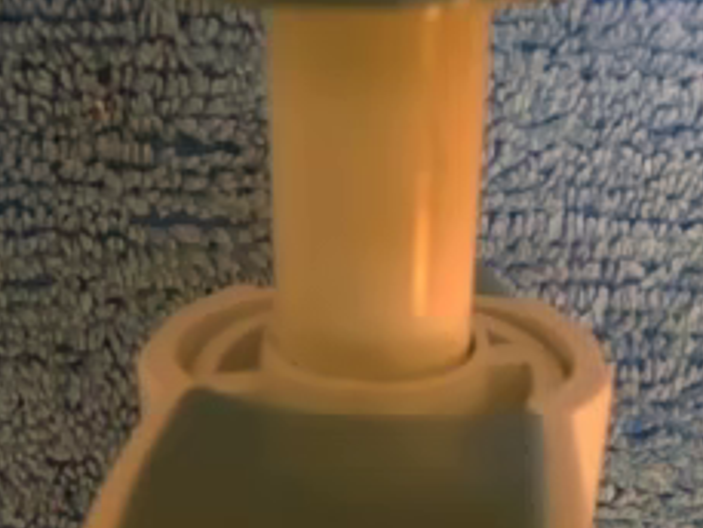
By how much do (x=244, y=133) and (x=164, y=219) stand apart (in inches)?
0.51

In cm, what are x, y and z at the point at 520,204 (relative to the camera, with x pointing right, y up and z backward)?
(1.8, 0.6, -10.9)

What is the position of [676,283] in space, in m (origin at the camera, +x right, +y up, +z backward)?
(0.036, -0.002, -0.111)

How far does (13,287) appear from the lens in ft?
0.368

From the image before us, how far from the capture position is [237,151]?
108 millimetres

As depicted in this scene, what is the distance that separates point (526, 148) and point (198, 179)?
1.38 inches

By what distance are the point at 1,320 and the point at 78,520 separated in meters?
0.026

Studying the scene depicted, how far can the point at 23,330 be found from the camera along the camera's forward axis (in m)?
0.113

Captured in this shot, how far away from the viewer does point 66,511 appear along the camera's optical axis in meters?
0.119

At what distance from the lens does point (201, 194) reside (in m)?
0.110

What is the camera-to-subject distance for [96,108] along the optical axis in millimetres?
108

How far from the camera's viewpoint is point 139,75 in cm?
10.7

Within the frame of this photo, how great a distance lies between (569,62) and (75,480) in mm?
74

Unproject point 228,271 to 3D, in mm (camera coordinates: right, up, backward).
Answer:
(-14, -1, -112)

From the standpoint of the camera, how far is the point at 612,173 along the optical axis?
0.108m

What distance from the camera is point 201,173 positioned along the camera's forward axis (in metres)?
0.109
